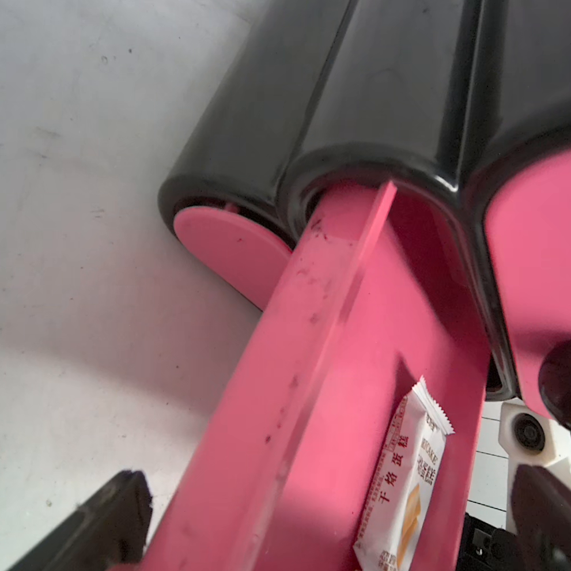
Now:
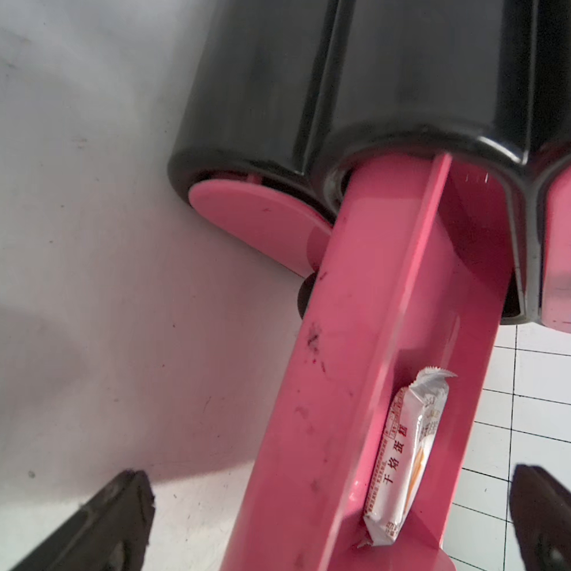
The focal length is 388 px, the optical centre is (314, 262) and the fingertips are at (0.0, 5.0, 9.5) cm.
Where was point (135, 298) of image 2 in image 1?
[142, 344]
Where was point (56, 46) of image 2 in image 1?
[80, 136]
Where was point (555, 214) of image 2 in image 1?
[496, 246]
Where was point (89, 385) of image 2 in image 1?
[101, 422]
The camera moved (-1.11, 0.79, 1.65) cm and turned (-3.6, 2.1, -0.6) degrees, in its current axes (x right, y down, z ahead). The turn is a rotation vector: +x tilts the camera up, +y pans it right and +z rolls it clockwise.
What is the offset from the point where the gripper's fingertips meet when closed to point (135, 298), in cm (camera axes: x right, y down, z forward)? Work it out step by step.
In image 1: (142, 344)
Lens distortion: small, but non-square pixels can throw off triangulation
Estimated depth ≈ 13.5 cm
Right of the camera = (x - centre x) · depth / focal length = (135 - 314) · 13.5 / 388 = -6.2 cm
Down from the camera = (y - centre y) · depth / focal length = (298 - 262) · 13.5 / 388 = 1.3 cm
Offset = (right, down, depth) - fingertips = (-6.2, 1.3, 13.5) - (0.0, 5.0, 9.5) = (-6.2, -3.7, 4.0) cm
Would the fingertips close on that exact spot? no
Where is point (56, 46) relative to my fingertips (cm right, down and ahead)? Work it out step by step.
In image 1: (80, 136)
Lens distortion: small
With the camera's turn undone = (80, 136) rotated by (3.6, -2.1, 0.6) degrees = (56, 102)
Disparity in y = 102 - 46 = 56 px
Pixels from centre = 102 - 262 = -160 px
Depth = (focal length · move down - pixels from centre · move ahead) / disparity = (388 · 0.79 - (-160) · 1.65) / 56 = (306.52 - (-264)) / 56 = 570.52 / 56 = 10.2 cm
Right of the camera ≈ -6.8 cm
Down from the camera ≈ -5.4 cm
Offset = (right, down, depth) - fingertips = (-6.8, -5.4, 10.2) - (0.0, 5.0, 9.5) = (-6.8, -10.4, 0.7) cm
Would the fingertips close on that exact spot? no
